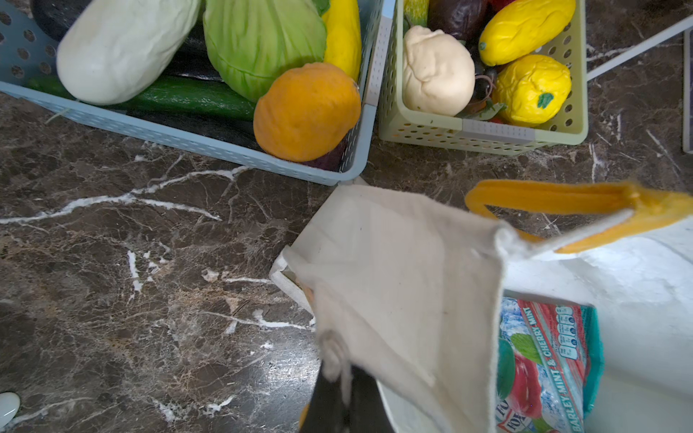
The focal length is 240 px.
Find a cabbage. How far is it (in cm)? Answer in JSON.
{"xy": [263, 36], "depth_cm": 17.3}
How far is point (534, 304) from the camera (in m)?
0.233
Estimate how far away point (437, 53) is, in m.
0.219
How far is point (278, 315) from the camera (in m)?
0.265
